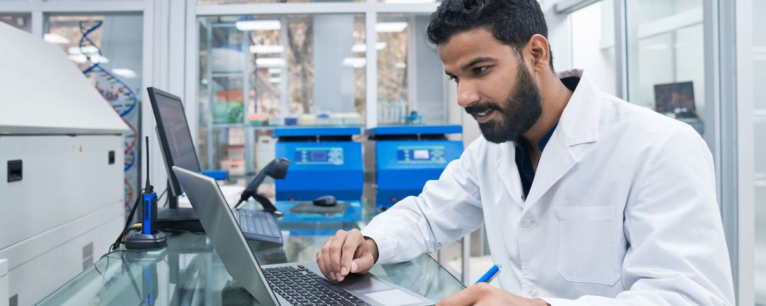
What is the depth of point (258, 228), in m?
1.468
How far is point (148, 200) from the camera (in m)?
1.282
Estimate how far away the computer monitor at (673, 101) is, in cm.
305.3
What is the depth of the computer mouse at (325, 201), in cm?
210.4
